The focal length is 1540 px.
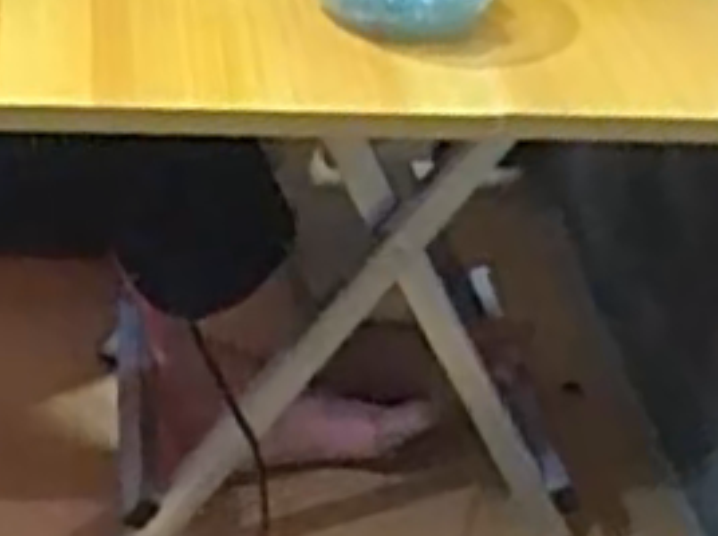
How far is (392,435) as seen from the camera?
1.280 metres

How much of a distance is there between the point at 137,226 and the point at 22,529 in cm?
28.8

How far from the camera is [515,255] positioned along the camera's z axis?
1.331 metres

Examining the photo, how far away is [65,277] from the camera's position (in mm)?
1320

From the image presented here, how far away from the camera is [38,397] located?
1361mm

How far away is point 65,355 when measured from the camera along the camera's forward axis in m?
1.357

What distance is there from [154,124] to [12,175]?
0.178m

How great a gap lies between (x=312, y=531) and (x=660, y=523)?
0.284 m

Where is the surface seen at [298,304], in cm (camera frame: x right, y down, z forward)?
(-4.1, 2.4, 105.3)

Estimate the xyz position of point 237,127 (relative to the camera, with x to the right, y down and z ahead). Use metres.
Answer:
(-0.060, -0.069, 0.755)

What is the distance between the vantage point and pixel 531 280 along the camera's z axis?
1.350m

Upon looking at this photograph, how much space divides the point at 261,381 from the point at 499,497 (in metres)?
0.312

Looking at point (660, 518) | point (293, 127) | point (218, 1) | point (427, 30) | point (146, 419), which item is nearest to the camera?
point (293, 127)

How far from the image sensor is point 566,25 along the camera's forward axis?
0.820m

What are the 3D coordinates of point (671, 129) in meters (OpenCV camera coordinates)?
(0.160, -0.071, 0.782)

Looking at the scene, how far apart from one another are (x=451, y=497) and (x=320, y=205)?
11.76 inches

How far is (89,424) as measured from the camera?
1.359 metres

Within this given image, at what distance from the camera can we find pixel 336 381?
126.1cm

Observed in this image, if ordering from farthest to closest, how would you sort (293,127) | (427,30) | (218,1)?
(218,1), (427,30), (293,127)

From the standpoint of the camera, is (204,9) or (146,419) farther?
(146,419)

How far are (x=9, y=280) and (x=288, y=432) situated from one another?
301 mm

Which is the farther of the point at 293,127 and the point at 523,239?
the point at 523,239

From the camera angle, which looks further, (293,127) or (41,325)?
(41,325)
